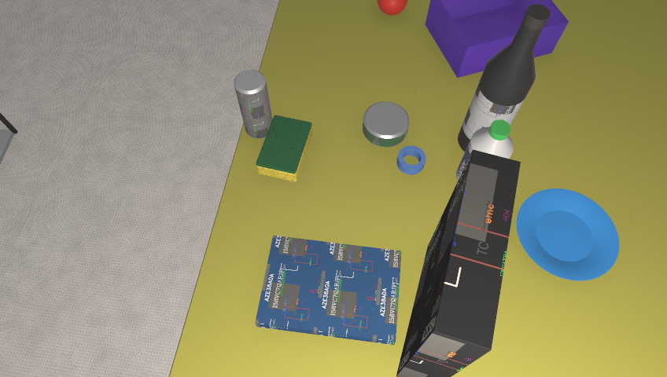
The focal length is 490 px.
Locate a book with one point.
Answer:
(331, 290)

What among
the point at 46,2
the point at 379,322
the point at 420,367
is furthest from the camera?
the point at 46,2

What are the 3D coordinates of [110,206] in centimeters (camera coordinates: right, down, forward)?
(-71.5, 5.7, 156.0)

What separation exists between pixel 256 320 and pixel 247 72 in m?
0.400

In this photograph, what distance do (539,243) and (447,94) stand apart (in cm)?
34.1

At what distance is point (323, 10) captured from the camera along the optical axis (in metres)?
1.078

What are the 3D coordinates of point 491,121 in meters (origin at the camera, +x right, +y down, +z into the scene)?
(0.259, -0.111, 0.799)

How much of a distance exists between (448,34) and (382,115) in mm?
234

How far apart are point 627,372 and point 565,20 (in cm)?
64.5

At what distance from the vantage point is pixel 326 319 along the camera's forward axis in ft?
2.378

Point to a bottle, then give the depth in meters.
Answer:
[506, 78], 0.722 meters

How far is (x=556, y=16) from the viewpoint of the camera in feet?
3.172

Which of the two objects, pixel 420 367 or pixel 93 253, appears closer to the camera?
pixel 420 367

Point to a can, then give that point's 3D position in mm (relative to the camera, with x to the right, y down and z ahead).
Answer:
(385, 124), at (95, -117, 885)

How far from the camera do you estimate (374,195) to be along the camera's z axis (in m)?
0.853

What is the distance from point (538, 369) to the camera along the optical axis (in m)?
0.714

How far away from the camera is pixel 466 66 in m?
0.962

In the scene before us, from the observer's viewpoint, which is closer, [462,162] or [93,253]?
[462,162]

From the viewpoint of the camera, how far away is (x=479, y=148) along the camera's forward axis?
0.768 m

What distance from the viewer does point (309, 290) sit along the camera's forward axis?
746mm
